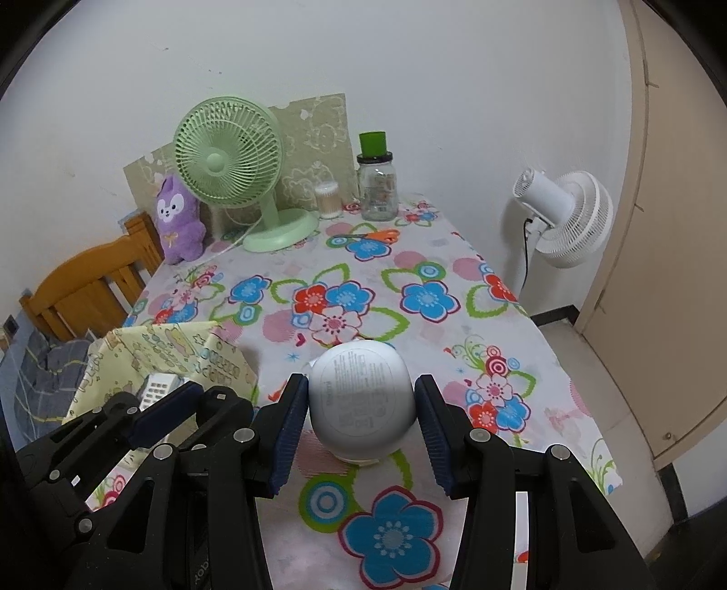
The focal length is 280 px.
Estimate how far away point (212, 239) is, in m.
0.630
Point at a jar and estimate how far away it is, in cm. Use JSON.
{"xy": [377, 174], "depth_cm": 49.5}
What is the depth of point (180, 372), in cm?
28.9
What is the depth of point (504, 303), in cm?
34.6
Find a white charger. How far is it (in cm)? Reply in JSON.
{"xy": [359, 384], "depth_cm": 10.9}
